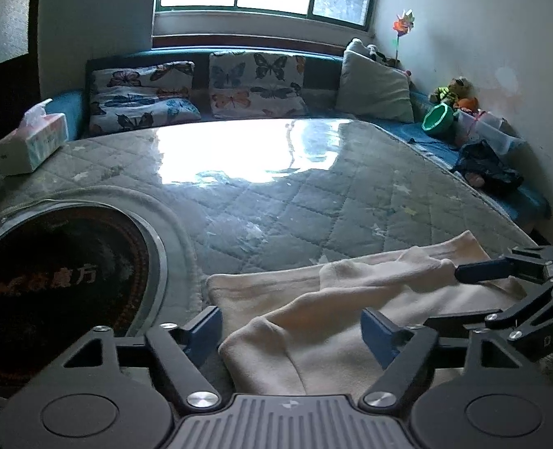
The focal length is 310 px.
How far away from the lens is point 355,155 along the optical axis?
473 millimetres

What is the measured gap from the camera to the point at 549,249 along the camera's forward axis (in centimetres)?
19.1

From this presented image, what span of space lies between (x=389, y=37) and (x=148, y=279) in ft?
9.783

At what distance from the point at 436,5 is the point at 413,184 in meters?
2.411

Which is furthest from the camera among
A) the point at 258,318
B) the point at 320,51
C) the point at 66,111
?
the point at 320,51

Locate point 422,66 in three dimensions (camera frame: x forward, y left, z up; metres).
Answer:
(2.071, -1.190, 1.325)

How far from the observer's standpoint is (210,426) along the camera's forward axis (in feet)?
0.161

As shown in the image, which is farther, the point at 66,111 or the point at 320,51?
the point at 320,51

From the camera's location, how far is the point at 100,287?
214mm

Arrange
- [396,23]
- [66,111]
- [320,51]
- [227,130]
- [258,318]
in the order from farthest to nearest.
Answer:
[320,51] > [396,23] > [66,111] > [227,130] > [258,318]

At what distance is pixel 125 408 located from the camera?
5.1cm

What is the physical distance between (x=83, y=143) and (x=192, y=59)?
1.414 meters

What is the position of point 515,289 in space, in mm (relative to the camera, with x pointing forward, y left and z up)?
(217, -225, -58)

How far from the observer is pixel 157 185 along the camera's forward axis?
0.339 meters

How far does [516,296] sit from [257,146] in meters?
0.395

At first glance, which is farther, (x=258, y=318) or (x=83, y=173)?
(x=83, y=173)

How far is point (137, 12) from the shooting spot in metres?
1.367

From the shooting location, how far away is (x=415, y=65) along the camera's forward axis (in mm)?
2141

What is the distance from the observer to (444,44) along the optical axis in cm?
180.2

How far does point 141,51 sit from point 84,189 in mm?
1698

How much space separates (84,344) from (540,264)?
287 mm

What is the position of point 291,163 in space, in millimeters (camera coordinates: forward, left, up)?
(419, -20, 85)

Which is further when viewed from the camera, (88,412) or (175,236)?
(175,236)
